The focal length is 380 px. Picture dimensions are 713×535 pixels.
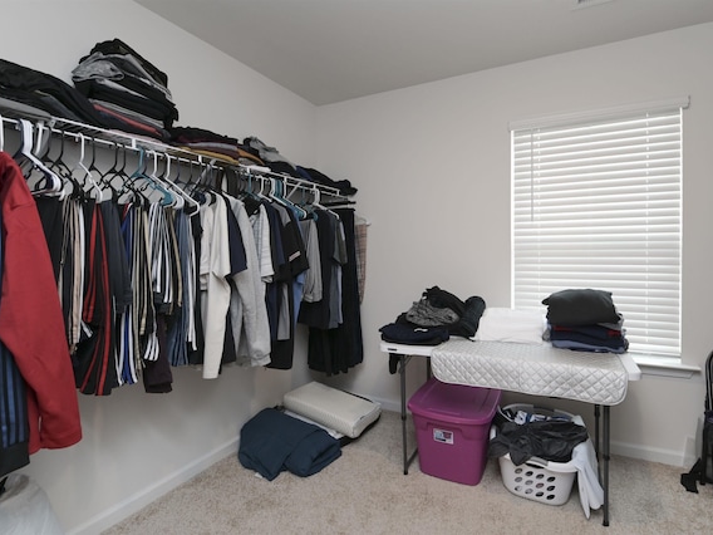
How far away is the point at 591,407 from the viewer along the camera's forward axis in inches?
91.5

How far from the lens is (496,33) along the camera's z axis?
213cm

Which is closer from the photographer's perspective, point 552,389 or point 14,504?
point 14,504

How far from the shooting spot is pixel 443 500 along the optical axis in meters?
1.91

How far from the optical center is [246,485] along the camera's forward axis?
2.10 m

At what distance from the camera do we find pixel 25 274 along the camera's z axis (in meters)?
1.14

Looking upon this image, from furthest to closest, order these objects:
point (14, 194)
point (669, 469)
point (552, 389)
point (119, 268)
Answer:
point (669, 469) > point (552, 389) > point (119, 268) > point (14, 194)

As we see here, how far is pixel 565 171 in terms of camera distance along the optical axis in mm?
2374

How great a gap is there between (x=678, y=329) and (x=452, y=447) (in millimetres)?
1463

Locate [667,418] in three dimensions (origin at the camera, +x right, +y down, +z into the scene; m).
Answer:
(1.79, 0.87, 2.14)

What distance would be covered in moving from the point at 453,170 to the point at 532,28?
918 mm

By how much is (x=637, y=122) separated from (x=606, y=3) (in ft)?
2.30

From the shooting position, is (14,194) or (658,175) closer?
(14,194)

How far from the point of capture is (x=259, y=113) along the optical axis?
8.66ft

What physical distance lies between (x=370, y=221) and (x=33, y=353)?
2.23m

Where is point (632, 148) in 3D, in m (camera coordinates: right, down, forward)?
(1.63, -0.70, 2.20)

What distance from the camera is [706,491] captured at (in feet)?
6.14

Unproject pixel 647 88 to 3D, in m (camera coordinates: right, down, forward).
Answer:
(1.66, -1.02, 2.13)

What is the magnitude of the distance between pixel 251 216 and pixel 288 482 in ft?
4.74

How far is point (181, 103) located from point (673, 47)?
107 inches

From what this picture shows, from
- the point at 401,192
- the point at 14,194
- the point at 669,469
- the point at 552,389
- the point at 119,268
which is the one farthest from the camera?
the point at 401,192

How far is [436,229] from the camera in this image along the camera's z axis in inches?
109

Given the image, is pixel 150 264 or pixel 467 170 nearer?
pixel 150 264
